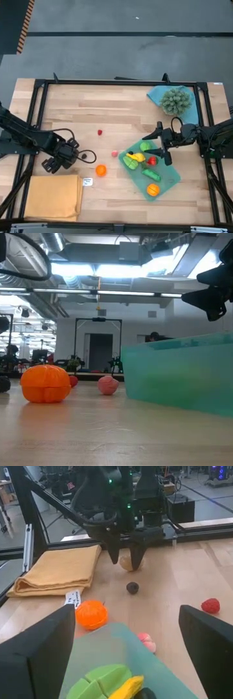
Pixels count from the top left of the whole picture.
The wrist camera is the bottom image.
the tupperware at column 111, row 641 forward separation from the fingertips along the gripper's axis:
6 inches
